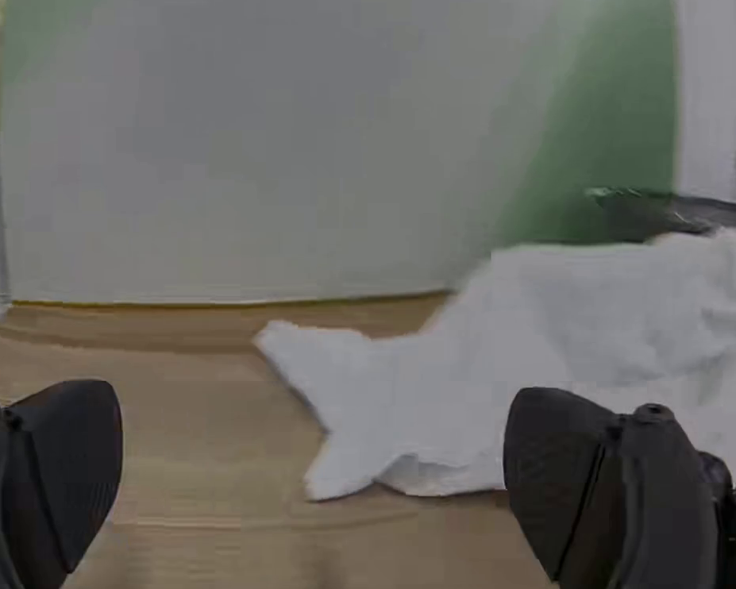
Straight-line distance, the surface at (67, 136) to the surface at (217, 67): 193 mm.
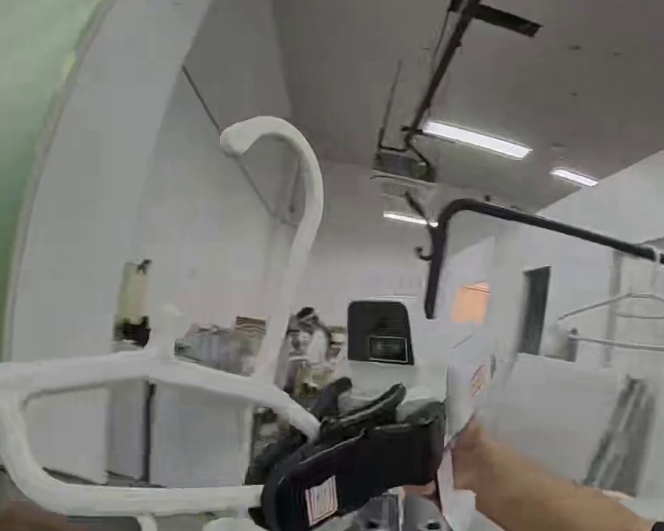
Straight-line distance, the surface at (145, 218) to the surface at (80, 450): 2218 mm.
